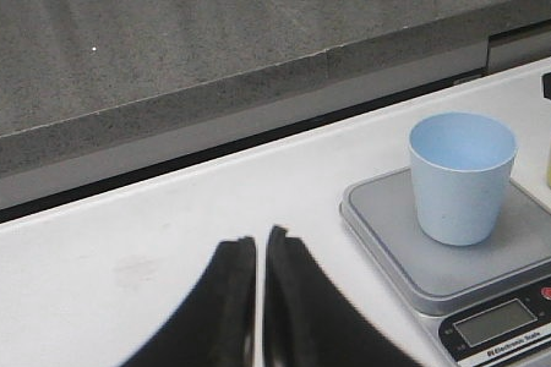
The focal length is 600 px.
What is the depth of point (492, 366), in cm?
39.5
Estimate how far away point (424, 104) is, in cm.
70.6
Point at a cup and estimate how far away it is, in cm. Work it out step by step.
Position in the image: (464, 153)
Edge pixels: (462, 113), (462, 245)
Apparent size = 245 - 113 = 132 px
Actual size ~ 10.1 cm
Depth = focal length * actual size / apparent size = 600 * 10.1 / 132 = 45.9 cm
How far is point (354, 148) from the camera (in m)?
0.650
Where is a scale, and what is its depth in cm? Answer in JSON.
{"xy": [513, 303], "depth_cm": 43.2}
